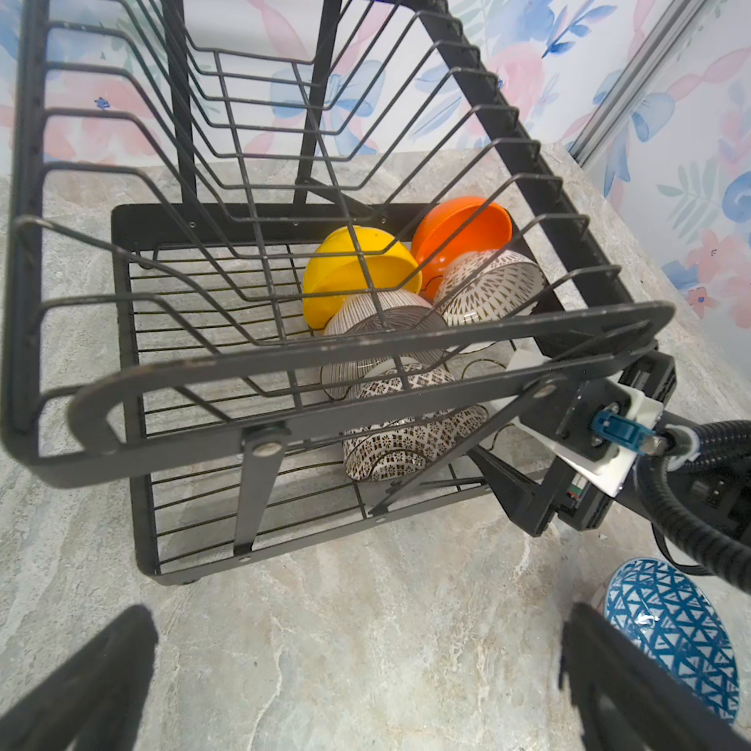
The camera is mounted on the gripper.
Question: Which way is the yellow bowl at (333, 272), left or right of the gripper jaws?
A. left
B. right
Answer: A. left

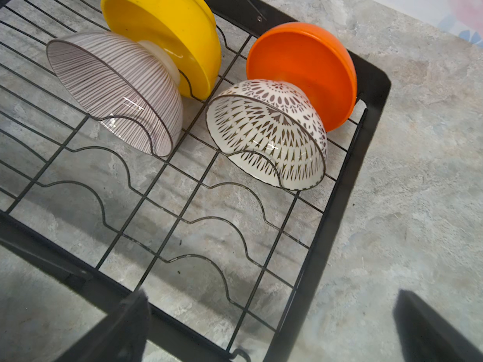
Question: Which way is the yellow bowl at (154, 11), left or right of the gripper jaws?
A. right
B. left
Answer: B. left

